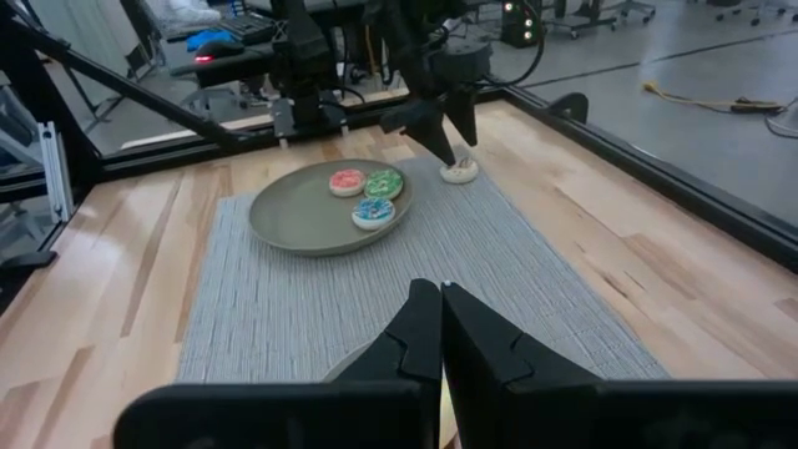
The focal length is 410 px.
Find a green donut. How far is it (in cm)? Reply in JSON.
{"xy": [383, 181], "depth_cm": 50.7}
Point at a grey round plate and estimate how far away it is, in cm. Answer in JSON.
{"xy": [301, 217], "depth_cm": 49.4}
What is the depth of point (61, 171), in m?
0.573
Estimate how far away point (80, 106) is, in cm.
330.1
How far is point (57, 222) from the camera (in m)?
0.545
